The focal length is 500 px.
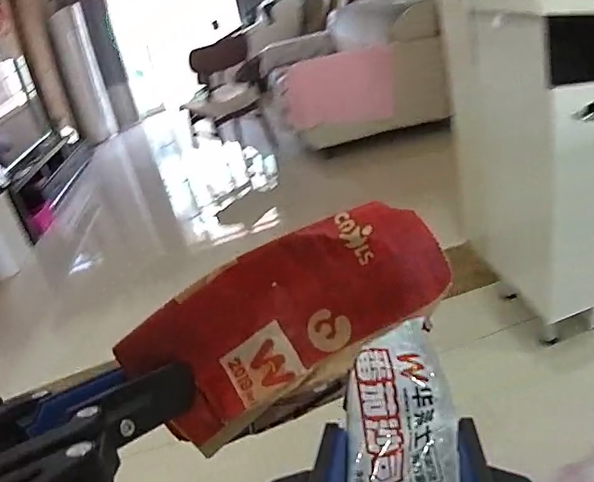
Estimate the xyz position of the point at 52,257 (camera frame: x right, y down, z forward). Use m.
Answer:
(-1.478, 0.048, 2.722)

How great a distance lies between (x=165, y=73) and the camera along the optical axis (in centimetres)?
540.7

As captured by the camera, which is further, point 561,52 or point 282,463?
point 282,463

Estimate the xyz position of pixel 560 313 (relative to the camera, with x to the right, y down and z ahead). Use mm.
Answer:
(658, 172, 1108)

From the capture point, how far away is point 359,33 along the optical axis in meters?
3.095

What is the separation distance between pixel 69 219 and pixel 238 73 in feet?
4.974

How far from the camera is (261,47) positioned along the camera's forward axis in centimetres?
475.4

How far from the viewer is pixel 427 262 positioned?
0.572 feet

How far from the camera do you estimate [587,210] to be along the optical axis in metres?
0.965

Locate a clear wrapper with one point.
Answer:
(402, 443)

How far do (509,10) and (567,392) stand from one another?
2.866ft

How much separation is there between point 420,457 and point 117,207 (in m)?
3.227

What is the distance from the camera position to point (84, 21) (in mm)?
4817

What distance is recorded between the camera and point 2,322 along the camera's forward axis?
2209mm

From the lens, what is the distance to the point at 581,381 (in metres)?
1.011

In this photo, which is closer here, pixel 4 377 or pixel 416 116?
pixel 4 377

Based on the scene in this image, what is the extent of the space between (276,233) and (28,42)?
4057 millimetres

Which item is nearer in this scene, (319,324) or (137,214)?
(319,324)
